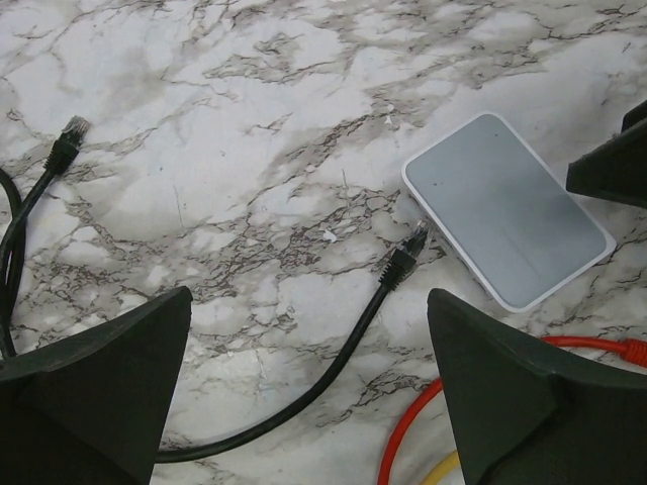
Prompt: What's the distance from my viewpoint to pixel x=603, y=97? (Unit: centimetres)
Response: 24.6 cm

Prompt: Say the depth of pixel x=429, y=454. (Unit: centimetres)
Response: 20.9 cm

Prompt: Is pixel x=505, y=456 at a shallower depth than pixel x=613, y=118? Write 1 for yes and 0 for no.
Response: 1

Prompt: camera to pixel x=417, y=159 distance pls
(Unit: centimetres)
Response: 22.6 cm

